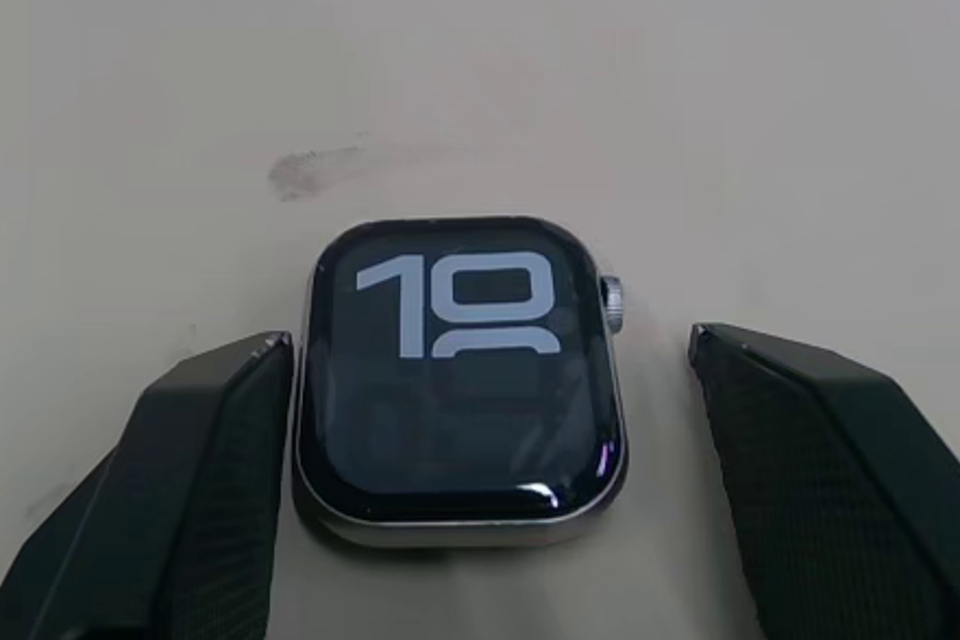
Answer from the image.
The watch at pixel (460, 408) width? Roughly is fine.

Something like 3 centimeters.

